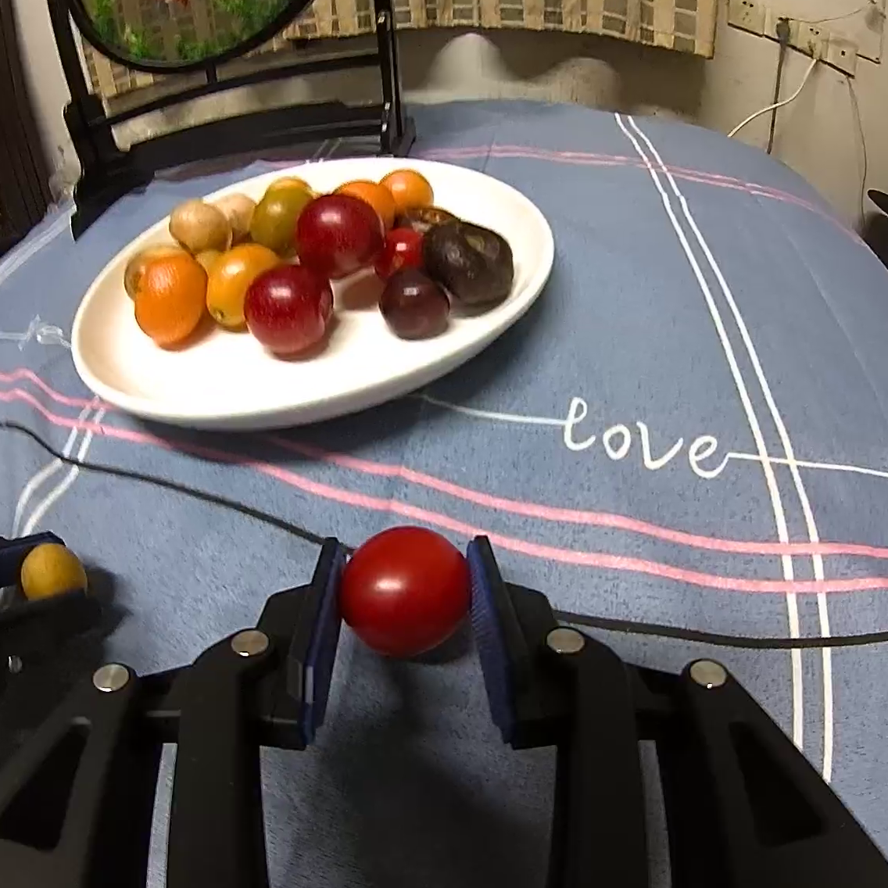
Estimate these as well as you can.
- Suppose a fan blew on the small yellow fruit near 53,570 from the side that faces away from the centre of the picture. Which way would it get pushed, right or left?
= right
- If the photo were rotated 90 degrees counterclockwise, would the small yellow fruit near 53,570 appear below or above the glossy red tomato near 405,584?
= below
